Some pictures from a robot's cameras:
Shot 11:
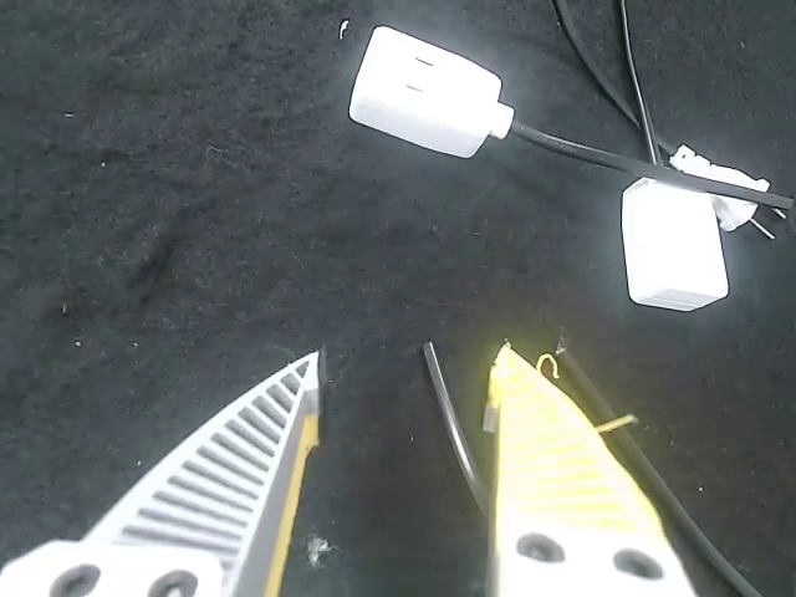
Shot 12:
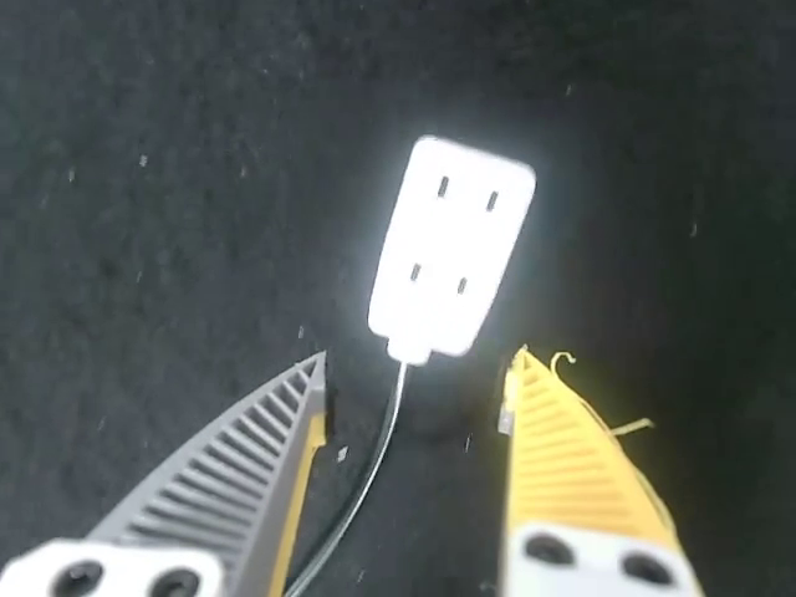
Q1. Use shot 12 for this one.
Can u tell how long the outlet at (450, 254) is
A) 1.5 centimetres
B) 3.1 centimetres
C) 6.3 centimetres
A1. C) 6.3 centimetres

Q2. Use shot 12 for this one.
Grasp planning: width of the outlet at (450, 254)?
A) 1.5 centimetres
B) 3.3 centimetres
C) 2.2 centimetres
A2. B) 3.3 centimetres

